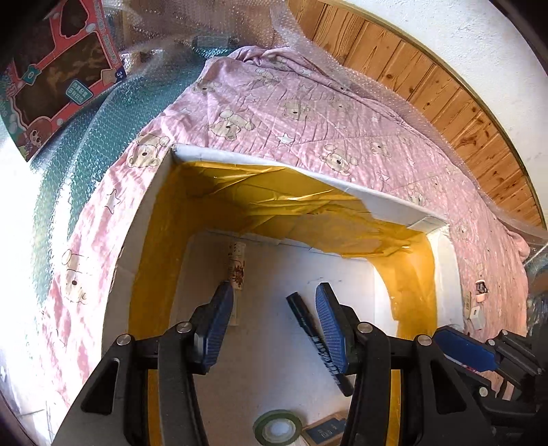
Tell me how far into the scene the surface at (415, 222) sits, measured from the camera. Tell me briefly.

Depth: 5.9 inches.

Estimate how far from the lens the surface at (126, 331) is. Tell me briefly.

Close to 3.1 inches.

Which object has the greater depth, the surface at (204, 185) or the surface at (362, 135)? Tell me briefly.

The surface at (362, 135) is further.

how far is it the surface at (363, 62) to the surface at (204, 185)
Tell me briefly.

Looks like 19.5 inches.

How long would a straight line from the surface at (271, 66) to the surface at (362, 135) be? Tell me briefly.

Straight line: 10.4 inches.

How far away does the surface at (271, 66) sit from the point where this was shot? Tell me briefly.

About 14.9 inches from the camera.

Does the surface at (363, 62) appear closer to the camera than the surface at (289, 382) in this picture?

No.

